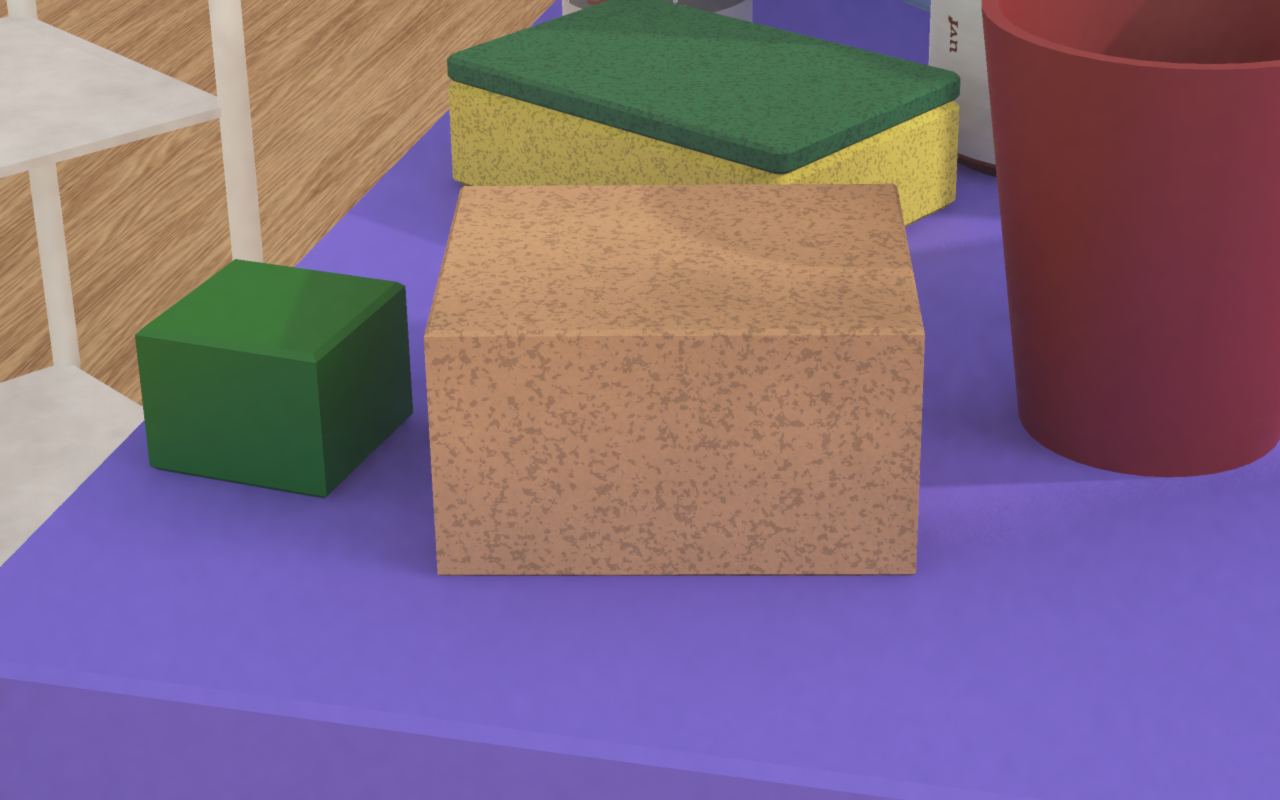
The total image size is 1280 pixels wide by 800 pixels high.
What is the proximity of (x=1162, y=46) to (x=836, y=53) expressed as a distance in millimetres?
118

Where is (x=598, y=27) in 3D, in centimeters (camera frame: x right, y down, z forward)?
(-1.0, -9.1, 61.6)

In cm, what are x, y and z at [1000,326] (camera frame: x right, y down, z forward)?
(7.6, -1.6, 53.3)

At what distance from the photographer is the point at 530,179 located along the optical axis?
1.942 feet

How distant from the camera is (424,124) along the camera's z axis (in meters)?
2.436

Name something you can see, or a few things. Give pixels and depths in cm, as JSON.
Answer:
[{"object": "box", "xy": [676, 382], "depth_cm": 42.2}]

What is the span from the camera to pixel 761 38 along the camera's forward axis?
60.7 cm

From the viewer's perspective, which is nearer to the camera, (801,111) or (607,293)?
(607,293)

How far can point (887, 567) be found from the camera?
0.437m

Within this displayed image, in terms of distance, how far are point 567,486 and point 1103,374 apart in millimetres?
104

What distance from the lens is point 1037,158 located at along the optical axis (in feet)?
1.475

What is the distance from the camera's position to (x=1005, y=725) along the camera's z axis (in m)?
0.396

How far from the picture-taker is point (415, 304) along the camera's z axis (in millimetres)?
548

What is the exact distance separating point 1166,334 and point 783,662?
98 mm

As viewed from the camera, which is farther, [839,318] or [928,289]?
[928,289]

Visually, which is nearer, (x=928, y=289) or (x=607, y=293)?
(x=607, y=293)

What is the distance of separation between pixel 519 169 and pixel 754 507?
183 mm

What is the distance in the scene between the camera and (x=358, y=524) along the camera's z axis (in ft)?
1.504
